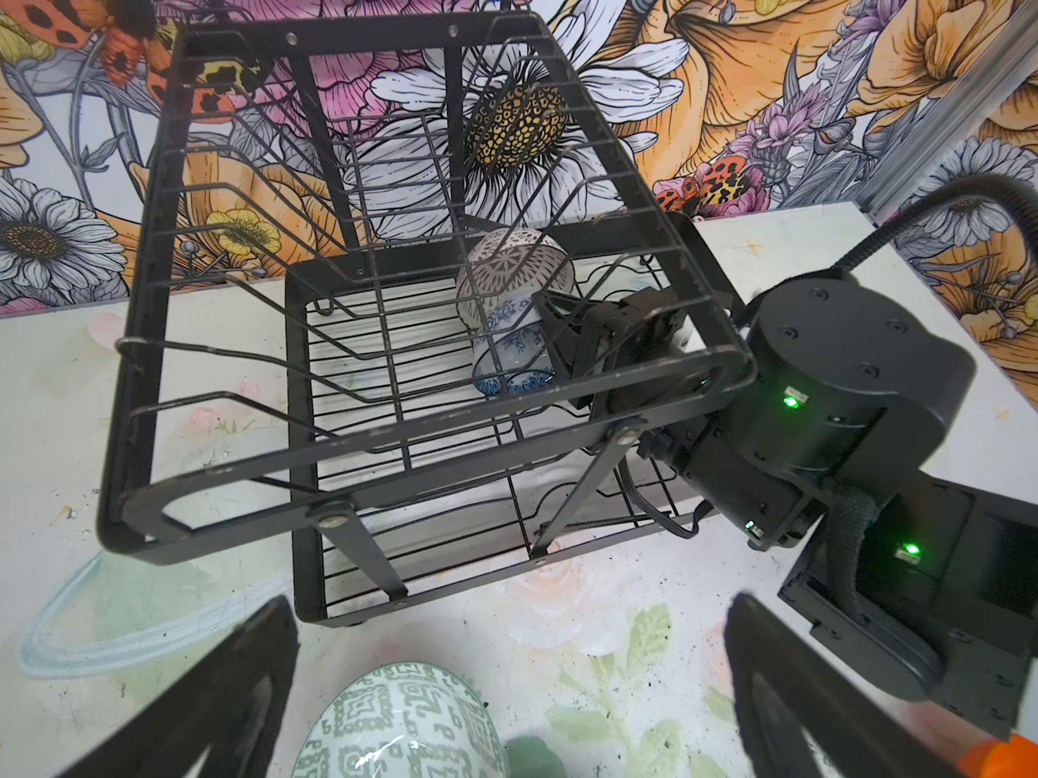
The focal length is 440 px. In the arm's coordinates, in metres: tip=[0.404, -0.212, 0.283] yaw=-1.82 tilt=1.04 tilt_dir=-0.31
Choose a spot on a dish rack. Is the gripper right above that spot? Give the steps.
Dish rack: at (431, 487)
Spot straight below the gripper: (475, 662)
Error right in the image ≈ -0.022 m
Error up in the image ≈ 0.040 m
Image right, in the arm's axes = (cos(yaw), sin(yaw)) = (cos(-1.82), sin(-1.82)) = (-0.247, -0.969)
Image up, in the arm's axes = (-sin(yaw), cos(yaw)) = (0.969, -0.247)
Move = error right * image right + error up * image up = -0.022 * (-0.247, -0.969) + 0.040 * (0.969, -0.247) = (0.044, 0.011) m
Goal = tip + move = (0.404, -0.212) + (0.044, 0.011) = (0.448, -0.201) m
Length of the move = sqrt(0.044^2 + 0.011^2) = 0.045 m
Lined up (within 0.02 m)? 0.045 >= 0.02, so no
